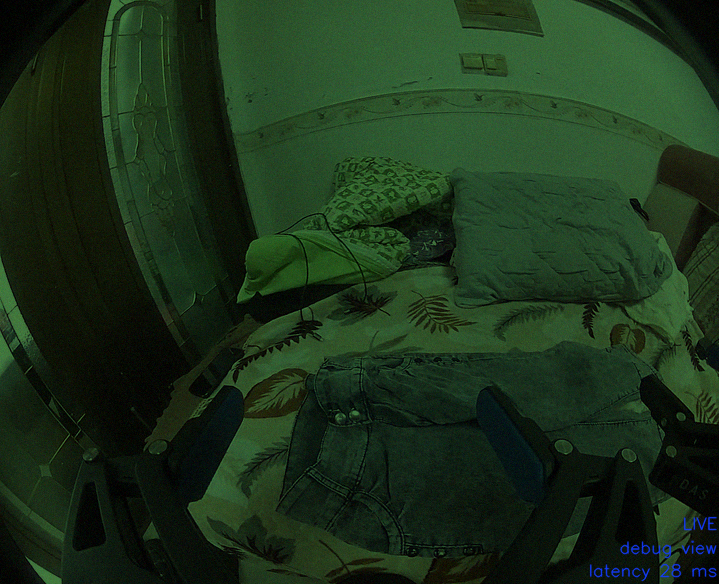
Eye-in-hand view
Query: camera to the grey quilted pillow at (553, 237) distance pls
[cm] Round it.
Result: around 54 cm
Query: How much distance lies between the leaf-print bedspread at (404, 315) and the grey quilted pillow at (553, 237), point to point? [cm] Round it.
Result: around 42 cm
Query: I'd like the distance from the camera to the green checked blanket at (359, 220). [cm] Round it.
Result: around 69 cm
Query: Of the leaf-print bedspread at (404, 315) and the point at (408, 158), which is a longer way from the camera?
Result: the point at (408, 158)
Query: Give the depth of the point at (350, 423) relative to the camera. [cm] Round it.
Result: around 36 cm
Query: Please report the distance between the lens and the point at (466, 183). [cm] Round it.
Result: around 67 cm
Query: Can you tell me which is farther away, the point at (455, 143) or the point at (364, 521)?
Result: the point at (455, 143)
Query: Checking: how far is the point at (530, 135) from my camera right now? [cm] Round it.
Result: around 71 cm
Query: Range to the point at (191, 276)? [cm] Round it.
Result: around 89 cm
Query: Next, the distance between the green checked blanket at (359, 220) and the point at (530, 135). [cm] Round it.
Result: around 75 cm
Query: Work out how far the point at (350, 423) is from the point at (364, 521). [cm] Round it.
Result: around 14 cm
